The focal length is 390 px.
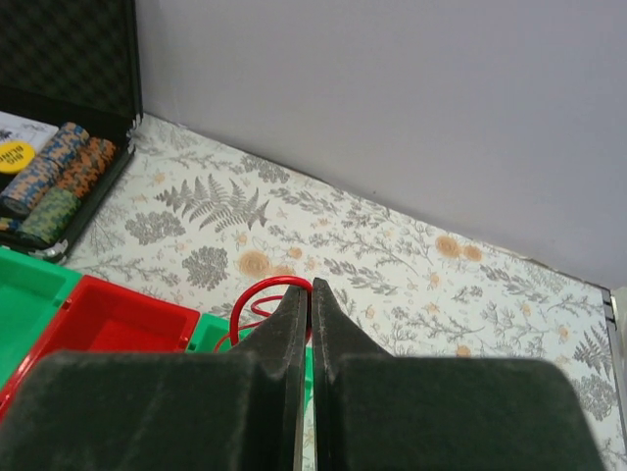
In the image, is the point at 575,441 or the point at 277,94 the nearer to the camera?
the point at 575,441

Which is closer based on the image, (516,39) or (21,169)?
(516,39)

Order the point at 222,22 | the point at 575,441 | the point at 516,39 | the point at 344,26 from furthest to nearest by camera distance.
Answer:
the point at 222,22
the point at 344,26
the point at 516,39
the point at 575,441

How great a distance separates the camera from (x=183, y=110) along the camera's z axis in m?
0.587

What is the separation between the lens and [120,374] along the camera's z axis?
0.033 metres

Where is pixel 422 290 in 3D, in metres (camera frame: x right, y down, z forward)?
(0.149, 0.070, 0.527)

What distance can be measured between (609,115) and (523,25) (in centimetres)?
14.2

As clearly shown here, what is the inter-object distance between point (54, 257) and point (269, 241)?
251 millimetres

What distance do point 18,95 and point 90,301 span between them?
0.359 m

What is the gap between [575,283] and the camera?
0.589 metres

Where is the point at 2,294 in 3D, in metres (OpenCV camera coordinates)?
(-0.338, 0.060, 0.413)

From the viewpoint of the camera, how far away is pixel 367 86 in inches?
18.34

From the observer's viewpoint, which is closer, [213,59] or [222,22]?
[222,22]

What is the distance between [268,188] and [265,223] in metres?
0.064

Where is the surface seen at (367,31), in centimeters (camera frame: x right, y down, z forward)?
(5.9, -22.6, 41.6)

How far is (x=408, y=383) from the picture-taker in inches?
1.27

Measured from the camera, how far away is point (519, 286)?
0.565 metres

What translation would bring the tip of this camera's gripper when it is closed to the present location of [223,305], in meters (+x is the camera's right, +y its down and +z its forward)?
(-0.106, 0.060, 0.312)

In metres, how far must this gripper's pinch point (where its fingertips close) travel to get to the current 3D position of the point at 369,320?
0.356

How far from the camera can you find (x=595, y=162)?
1.484 ft

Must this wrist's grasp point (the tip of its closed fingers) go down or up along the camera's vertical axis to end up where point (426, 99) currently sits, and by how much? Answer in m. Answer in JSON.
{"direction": "up", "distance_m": 0.186}

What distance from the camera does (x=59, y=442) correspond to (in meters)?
0.029

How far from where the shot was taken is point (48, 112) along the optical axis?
20.89 inches

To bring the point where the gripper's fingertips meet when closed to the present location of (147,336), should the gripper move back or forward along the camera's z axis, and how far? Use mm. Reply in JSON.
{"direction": "forward", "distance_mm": 273}

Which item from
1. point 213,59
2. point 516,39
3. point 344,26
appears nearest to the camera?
point 516,39

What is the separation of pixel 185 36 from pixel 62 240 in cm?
29.2

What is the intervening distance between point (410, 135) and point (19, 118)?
20.99 inches
